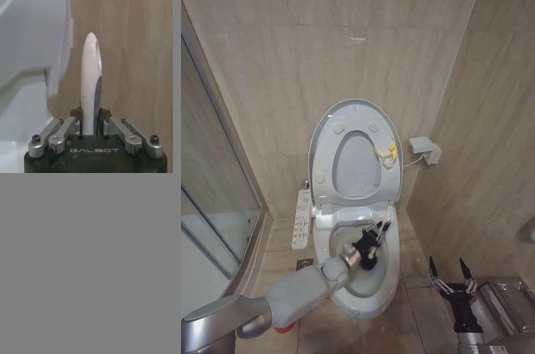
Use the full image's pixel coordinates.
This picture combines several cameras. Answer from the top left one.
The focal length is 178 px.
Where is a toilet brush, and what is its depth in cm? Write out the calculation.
Position in the image: (91, 84)
Edge pixels: (81, 83), (101, 84)
Apparent size = √((101 - 81)² + (84 - 83)²) = 20 px
Real size ≈ 2.1 cm
Distance from the camera = focal length × real size / apparent size = 178 × 2.1 / 20 = 18.7 cm
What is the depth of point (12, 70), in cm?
22.1
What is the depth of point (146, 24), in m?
0.507
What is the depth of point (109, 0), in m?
0.579
